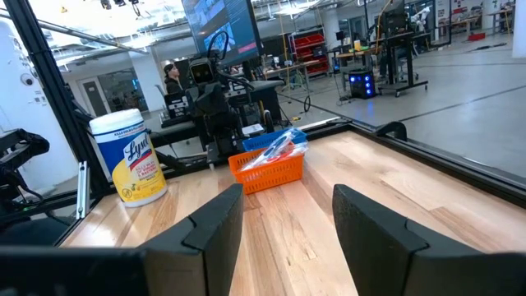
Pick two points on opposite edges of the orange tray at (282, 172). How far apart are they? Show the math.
Physical size ≈ 13.4 cm
Opposite edges: (235, 176), (302, 159)
Size in the image = √((302 − 235)² + (176 − 159)²) = 69 px
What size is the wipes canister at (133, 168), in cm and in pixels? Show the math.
Physical size ≈ 21.1 cm
Opposite edges: (112, 113), (146, 203)
Size in the image = √((146 − 112)² + (203 − 113)²) = 96 px
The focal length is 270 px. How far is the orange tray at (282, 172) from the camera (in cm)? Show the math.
Distance from the camera = focal length × physical size ÷ size in the image = 270 × 13.4 ÷ 69 = 52.4 cm
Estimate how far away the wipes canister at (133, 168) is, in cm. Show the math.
Distance from the camera = focal length × physical size ÷ size in the image = 270 × 21.1 ÷ 96 = 59.3 cm
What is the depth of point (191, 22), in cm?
145.8
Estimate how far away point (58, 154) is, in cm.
374.4
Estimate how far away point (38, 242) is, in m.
0.652
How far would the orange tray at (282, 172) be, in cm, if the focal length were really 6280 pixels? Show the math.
Distance from the camera = focal length × physical size ÷ size in the image = 6280 × 13.4 ÷ 69 = 1219.6 cm
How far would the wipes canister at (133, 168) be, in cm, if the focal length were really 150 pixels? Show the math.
Distance from the camera = focal length × physical size ÷ size in the image = 150 × 21.1 ÷ 96 = 33.0 cm
